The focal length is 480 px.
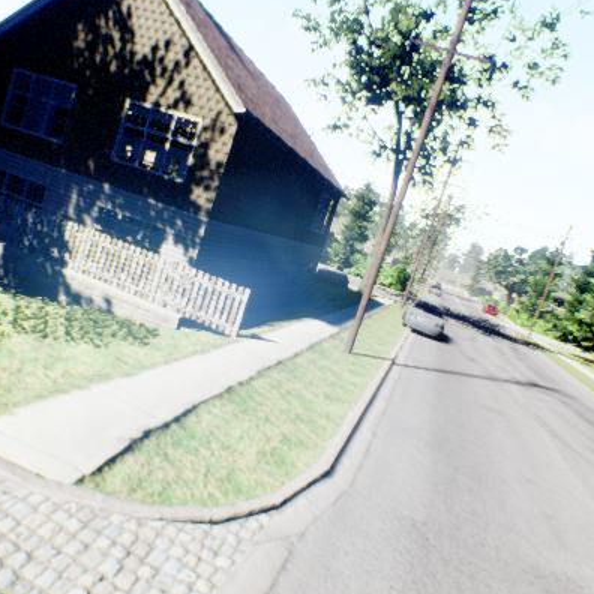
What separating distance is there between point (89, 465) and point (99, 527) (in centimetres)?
86

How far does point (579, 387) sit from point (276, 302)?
51.8 ft

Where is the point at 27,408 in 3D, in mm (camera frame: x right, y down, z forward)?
(-3124, 1277, 5622)

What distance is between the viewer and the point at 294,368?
425 inches

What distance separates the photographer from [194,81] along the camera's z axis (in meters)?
14.6

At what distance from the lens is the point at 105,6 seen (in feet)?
50.6

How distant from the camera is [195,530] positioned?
467cm

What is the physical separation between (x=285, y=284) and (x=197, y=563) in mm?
20445

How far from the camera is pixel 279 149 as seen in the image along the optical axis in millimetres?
17818

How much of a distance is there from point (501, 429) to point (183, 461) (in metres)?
8.92

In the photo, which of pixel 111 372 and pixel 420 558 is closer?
pixel 420 558

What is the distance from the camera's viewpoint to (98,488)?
468 cm

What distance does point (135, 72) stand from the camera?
15194 millimetres

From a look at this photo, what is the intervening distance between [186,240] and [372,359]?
6758 millimetres

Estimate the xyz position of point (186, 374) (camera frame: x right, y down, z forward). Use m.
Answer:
(-1.90, 1.30, 8.32)

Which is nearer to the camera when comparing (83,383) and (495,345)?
(83,383)

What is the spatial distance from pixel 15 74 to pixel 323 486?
17.9m

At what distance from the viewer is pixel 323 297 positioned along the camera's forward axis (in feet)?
95.0

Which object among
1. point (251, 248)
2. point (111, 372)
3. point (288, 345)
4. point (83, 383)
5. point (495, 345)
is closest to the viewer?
point (83, 383)

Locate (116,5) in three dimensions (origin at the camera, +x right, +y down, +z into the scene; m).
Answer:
(-5.98, -9.68, 15.31)

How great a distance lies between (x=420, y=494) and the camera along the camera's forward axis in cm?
708

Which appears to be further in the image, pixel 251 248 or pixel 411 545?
pixel 251 248

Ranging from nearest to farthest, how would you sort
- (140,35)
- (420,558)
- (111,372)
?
(420,558), (111,372), (140,35)
